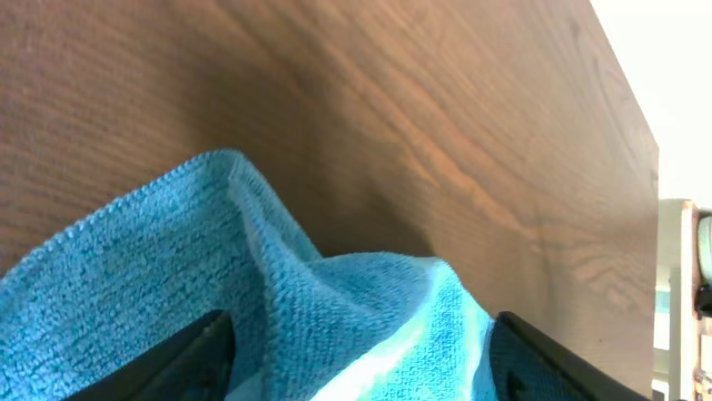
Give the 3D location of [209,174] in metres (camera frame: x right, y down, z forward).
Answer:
(-0.057, -0.010, 0.138)

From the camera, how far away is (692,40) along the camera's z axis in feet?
1.62

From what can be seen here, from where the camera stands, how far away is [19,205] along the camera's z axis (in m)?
0.10

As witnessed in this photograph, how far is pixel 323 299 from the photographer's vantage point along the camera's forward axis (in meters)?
0.12

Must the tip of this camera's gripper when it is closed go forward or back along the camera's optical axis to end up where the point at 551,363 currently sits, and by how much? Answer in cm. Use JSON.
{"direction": "back", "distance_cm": 2.7}

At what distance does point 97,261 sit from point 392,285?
3.94 inches

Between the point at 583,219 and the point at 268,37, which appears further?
the point at 583,219

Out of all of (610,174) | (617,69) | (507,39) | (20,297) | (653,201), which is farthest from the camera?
(653,201)

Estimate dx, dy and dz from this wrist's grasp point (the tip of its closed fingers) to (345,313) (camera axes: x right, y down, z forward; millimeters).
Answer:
(-3, 2, 21)

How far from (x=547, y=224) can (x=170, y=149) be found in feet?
1.08

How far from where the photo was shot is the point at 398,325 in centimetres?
12.4

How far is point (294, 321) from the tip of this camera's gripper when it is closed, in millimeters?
23

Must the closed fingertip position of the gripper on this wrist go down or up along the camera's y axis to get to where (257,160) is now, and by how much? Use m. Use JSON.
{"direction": "up", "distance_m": 0.051}

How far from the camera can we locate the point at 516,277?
299mm

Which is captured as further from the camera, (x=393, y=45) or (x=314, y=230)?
(x=393, y=45)

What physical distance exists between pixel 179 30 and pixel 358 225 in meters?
0.12

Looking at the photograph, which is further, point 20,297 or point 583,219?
point 583,219

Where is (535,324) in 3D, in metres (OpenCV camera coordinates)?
(0.158, 0.110, 0.321)

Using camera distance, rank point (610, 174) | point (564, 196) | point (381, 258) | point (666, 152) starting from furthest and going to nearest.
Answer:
point (666, 152) → point (610, 174) → point (564, 196) → point (381, 258)

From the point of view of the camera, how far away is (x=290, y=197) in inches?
6.47

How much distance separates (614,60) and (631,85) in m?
0.11

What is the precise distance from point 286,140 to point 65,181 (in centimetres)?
8.1

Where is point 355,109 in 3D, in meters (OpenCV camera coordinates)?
(-0.002, -0.048, 0.191)

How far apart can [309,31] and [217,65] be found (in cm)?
5.2

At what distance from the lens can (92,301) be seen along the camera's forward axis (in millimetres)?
111

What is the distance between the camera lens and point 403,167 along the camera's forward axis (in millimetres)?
214

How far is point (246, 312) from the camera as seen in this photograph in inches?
5.33
